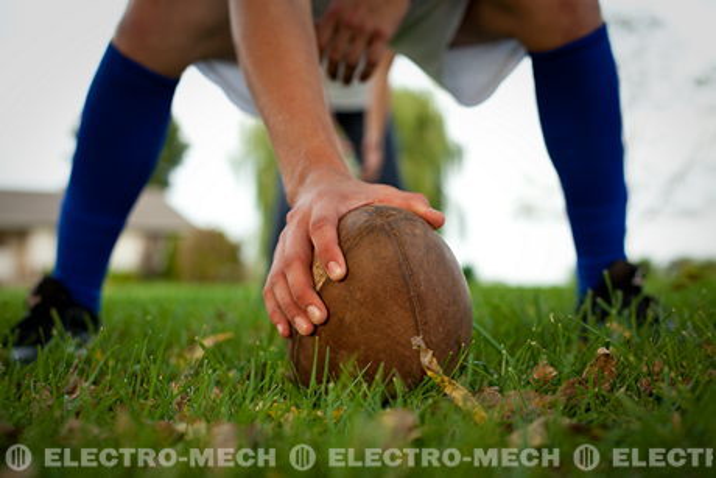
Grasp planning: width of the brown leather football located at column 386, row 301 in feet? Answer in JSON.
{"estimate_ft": 0.6}
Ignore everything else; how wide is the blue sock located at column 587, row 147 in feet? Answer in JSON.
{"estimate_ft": 0.3}
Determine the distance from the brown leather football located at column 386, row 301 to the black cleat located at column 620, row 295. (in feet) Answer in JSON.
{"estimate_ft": 1.5}
